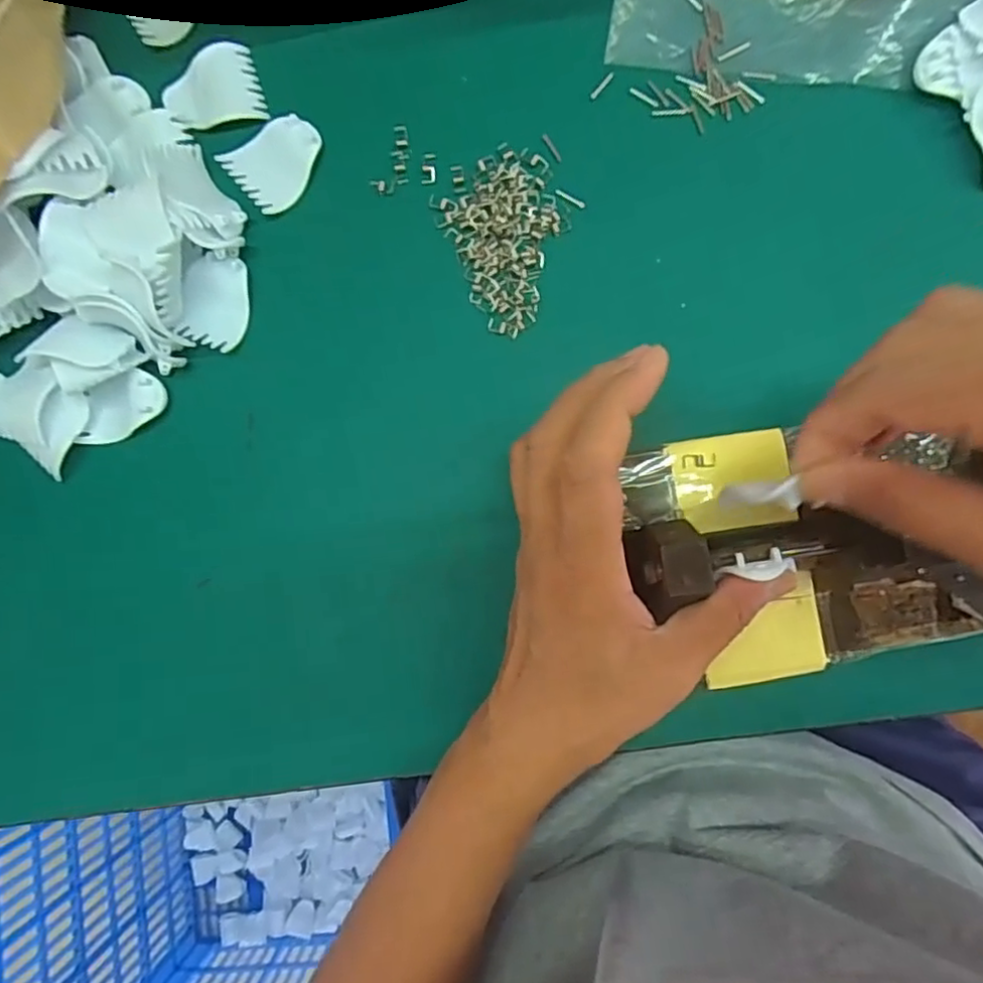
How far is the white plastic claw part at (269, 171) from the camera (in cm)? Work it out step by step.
Endpoints: (242, 191), (315, 128)
True size ~ 4.7 cm
Apparent size = sqrt((315 - 242)**2 + (191 - 128)**2) = 96 px
Focal length ~ 650 px
Distance from the camera = focal length * true size / apparent size = 650 * 4.7 / 96 = 31.8 cm
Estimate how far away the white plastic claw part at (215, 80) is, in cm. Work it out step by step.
Endpoints: (161, 98), (265, 98)
True size ~ 5.1 cm
Apparent size = 265 - 161 = 104 px
Distance from the camera = focal length * true size / apparent size = 650 * 5.1 / 104 = 31.9 cm
